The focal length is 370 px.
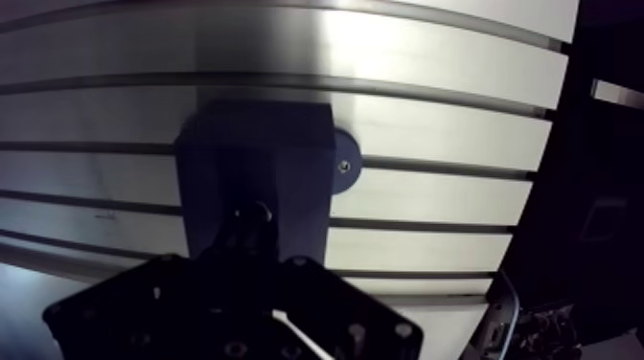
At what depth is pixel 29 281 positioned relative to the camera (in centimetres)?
29.5

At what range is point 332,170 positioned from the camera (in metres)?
0.17

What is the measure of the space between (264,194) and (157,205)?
5.34 inches

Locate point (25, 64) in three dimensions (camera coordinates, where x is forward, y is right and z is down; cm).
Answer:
(19.7, -21.9, -9.4)

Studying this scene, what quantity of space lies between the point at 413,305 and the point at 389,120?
0.17 meters

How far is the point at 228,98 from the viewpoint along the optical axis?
218 millimetres

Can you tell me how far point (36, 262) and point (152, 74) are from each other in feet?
0.81

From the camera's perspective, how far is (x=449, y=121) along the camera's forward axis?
0.23m

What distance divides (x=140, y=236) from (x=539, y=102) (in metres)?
0.32

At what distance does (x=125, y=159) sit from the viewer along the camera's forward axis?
0.786 feet

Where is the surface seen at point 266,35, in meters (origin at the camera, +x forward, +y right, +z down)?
(0.200, -0.030, -0.090)

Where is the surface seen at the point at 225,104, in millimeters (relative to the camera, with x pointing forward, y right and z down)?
(208, -55, -50)

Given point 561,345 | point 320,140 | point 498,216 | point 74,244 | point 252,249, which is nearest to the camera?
point 252,249

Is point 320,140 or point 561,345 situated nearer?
point 320,140

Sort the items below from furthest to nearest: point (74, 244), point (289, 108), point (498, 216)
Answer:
1. point (74, 244)
2. point (498, 216)
3. point (289, 108)

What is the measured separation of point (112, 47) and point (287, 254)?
0.17 m

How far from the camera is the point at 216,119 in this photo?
18.9 centimetres

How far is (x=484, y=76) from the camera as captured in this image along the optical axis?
210 mm

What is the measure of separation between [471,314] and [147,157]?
301 millimetres

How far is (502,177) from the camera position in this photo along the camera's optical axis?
0.817ft

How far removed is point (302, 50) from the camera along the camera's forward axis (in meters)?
0.20

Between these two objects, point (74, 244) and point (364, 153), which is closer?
point (364, 153)

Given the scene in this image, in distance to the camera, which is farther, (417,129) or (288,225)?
(417,129)
